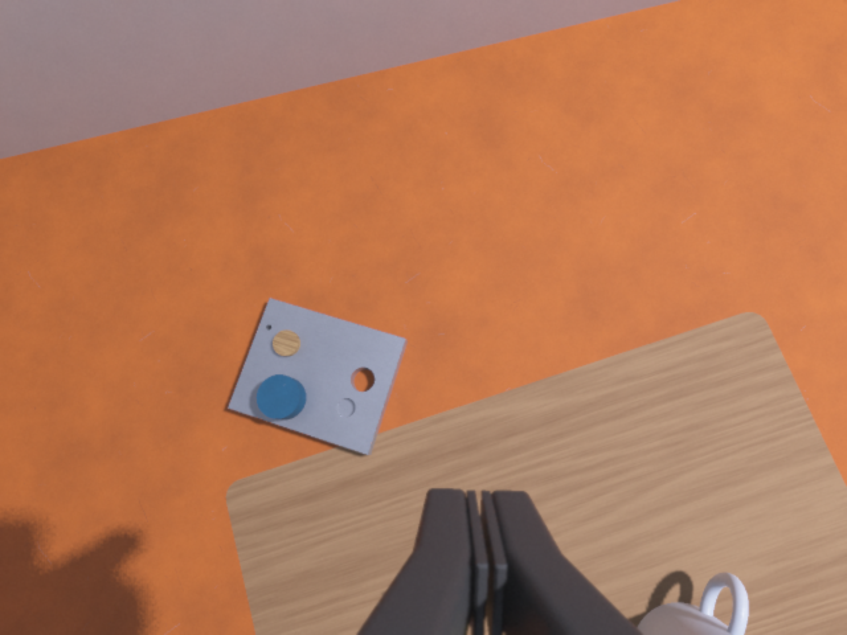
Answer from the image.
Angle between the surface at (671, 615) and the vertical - 0 degrees
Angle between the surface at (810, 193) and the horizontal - 0 degrees
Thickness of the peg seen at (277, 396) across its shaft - 39 mm
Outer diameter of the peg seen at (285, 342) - 25 mm
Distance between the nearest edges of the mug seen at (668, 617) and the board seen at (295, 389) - 265 mm
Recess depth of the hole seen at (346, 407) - 5 mm
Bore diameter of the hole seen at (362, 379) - 23 mm
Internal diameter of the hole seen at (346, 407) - 17 mm
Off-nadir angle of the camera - 14 degrees
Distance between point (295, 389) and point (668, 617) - 355 mm
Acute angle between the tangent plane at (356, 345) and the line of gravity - 90 degrees
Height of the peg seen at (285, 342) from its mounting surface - 6 mm
